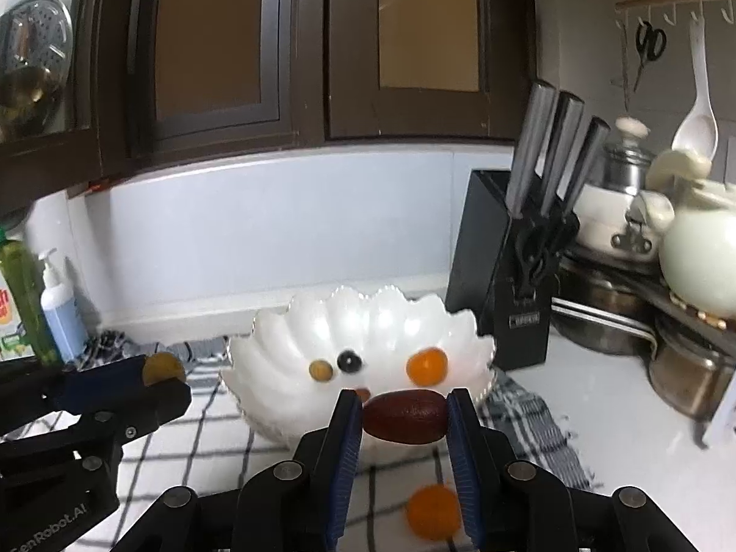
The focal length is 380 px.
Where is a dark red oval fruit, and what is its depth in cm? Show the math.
Location: (399, 416)
Edges: (404, 390), (404, 444)
Size in pixels = 444 - 390 = 54 px
Physical size ~ 1.8 cm
Depth = focal length * physical size / size in pixels = 380 * 1.8 / 54 = 12.7 cm
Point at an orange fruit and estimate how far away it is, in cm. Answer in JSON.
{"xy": [433, 515], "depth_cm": 24.3}
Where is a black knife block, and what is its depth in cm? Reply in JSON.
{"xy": [484, 276], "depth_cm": 42.3}
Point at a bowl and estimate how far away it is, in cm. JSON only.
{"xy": [386, 326], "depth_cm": 49.1}
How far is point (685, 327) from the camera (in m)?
0.332
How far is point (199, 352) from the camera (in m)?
0.474
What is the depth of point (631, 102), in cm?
43.1
